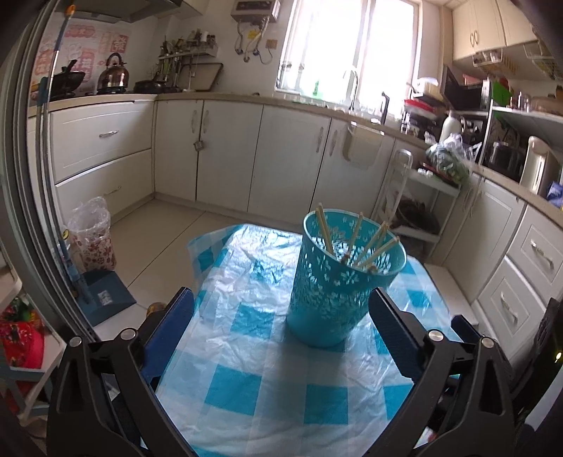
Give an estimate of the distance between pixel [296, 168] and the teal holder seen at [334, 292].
1031 mm
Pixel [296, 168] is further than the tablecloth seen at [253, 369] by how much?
937 mm
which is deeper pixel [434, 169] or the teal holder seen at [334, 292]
pixel [434, 169]
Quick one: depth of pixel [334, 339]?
256 mm
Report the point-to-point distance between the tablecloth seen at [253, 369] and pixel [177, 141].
1342 mm
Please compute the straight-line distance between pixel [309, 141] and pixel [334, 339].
1024 mm
